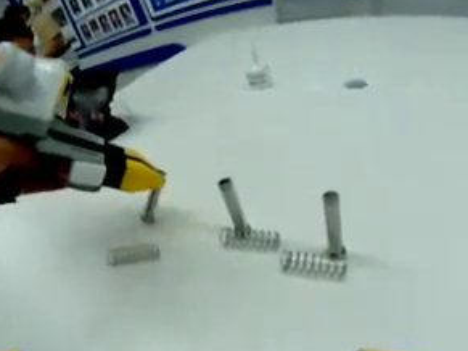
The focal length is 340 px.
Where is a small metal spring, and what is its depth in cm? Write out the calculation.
Pixel: (256, 239)
Opposite edges: (220, 237), (280, 240)
Size in pixels = √((280 − 220)² + (240 − 237)²) = 60 px
Physical size ≈ 5.3 cm
Distance = focal length × physical size ÷ size in pixels = 340 × 5.3 ÷ 60 = 30.0 cm
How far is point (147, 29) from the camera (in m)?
2.790
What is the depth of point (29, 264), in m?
0.376
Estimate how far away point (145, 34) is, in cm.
284.7
